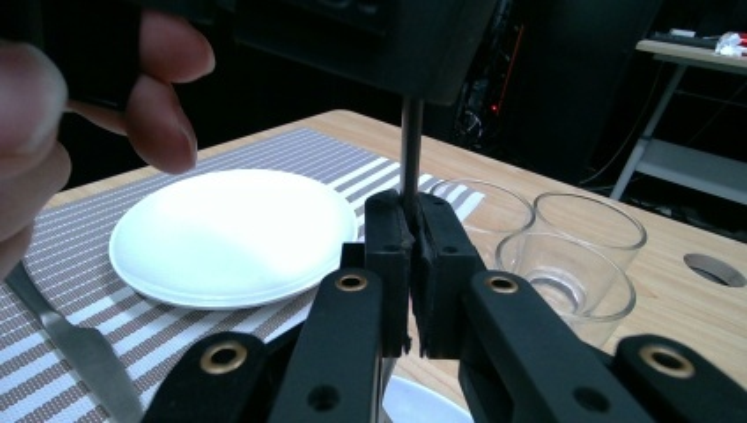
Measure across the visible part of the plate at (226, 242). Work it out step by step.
Physical size ≈ 19.3 cm
Edges: (109, 253), (356, 225)
Apparent size = sqrt((356 - 109)^2 + (253 - 225)^2) = 249 px
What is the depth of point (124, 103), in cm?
11.1
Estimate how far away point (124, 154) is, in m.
1.128
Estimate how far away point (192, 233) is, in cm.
33.6
